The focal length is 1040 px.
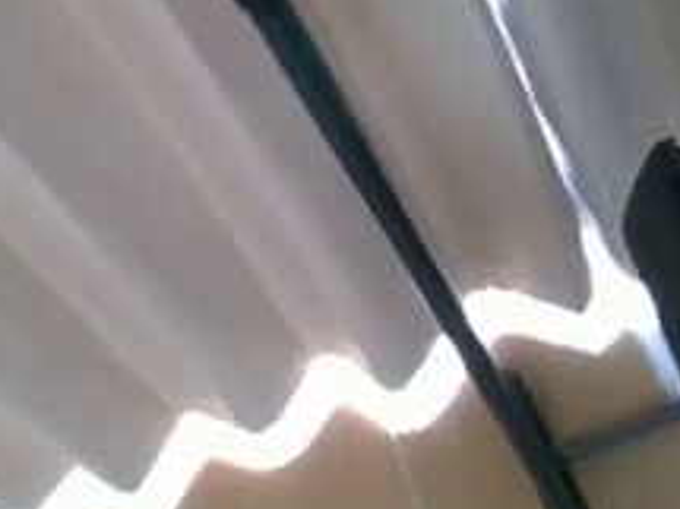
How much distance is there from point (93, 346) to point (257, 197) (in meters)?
0.288

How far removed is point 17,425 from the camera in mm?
1160

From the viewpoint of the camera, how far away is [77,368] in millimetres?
1134

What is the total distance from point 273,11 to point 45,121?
15.75 inches

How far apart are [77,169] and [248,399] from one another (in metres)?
0.430

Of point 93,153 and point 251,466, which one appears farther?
point 251,466

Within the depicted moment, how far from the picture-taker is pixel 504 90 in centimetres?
93.0

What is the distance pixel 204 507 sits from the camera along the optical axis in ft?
4.230

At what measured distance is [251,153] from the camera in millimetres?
920

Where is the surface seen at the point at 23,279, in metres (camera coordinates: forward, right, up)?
(1.009, -0.323, -0.026)

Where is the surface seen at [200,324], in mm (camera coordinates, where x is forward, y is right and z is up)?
(1095, -154, -74)

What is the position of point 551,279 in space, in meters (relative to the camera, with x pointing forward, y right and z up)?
(1.166, 0.219, -0.027)

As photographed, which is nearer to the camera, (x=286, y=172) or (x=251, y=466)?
(x=286, y=172)

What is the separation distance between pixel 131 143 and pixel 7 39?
0.169 metres

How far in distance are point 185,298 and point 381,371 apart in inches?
11.14

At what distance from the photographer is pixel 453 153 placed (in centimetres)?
101.0

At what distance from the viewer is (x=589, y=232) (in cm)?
112.9

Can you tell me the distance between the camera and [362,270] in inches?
43.22

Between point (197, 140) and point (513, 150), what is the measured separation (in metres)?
0.293

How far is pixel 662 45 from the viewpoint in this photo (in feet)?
3.137
